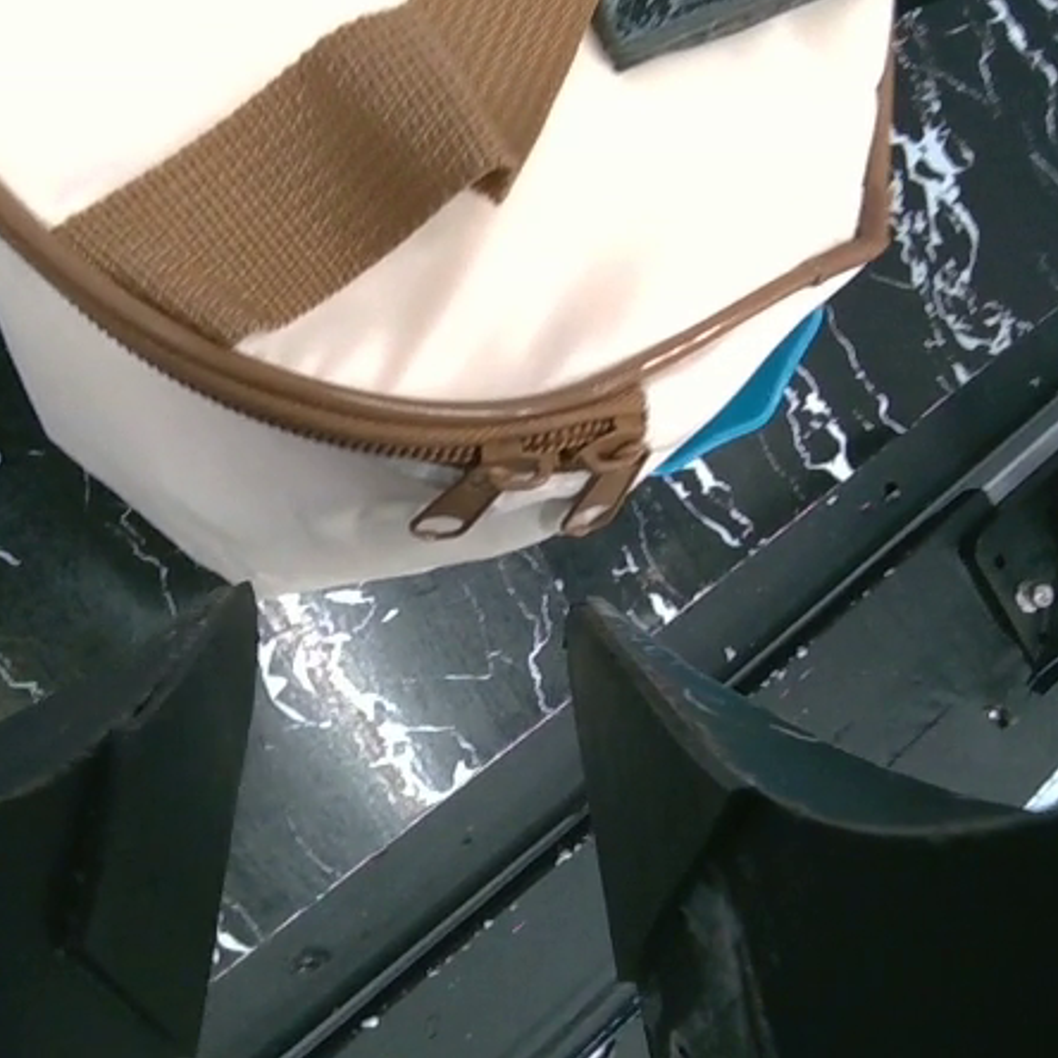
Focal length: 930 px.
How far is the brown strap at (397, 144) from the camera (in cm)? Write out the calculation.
Actual size: about 2.4 cm
Edge pixels: (317, 44), (444, 202)
Size in the image = sqrt((444 - 317)^2 + (202 - 44)^2) = 203 px
Depth = focal length * actual size / size in the image = 930 * 2.4 / 203 = 11.0 cm
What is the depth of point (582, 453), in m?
0.13
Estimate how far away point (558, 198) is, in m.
0.13
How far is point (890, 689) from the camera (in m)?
0.38
